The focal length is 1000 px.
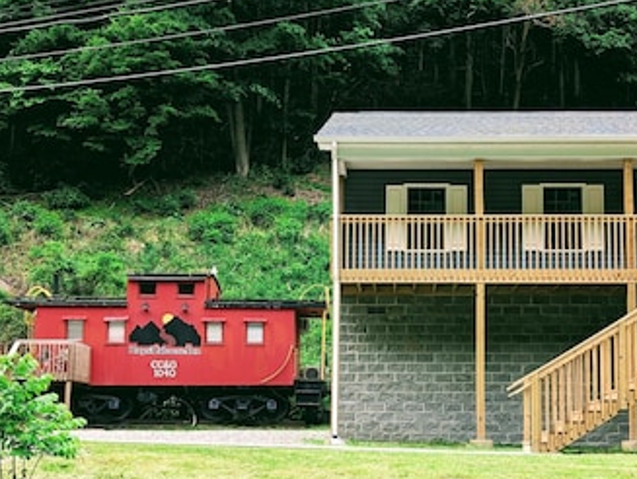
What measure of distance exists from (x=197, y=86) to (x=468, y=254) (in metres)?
23.8

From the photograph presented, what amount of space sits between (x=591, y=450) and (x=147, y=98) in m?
28.4

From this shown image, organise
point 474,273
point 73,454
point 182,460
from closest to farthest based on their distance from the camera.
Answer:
point 73,454 < point 182,460 < point 474,273

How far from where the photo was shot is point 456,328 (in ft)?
65.4

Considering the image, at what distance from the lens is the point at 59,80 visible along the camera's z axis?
4147 centimetres

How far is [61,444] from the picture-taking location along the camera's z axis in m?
8.04

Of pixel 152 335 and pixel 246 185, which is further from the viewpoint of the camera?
pixel 246 185

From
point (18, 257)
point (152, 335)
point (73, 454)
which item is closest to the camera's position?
point (73, 454)

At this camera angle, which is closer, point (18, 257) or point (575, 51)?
point (18, 257)

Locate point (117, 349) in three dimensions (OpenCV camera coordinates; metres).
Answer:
(-4.55, 2.52, 23.00)

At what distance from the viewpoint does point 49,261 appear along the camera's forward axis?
33653 mm

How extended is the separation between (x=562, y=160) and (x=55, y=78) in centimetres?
2677

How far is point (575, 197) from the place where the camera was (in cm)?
2063

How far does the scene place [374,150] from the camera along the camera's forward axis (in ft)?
66.3

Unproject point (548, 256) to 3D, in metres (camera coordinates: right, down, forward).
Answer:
(4.57, 0.32, 19.58)

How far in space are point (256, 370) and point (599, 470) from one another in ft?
42.3

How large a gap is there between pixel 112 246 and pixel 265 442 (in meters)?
20.2

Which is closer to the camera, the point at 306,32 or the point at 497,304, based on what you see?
the point at 497,304

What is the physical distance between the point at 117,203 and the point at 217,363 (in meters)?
19.1

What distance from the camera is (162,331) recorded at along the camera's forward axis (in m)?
23.0

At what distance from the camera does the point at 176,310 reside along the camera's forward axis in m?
23.1

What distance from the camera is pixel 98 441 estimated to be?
13.8 m

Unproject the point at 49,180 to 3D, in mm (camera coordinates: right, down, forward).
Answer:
(-11311, -2446, 43626)
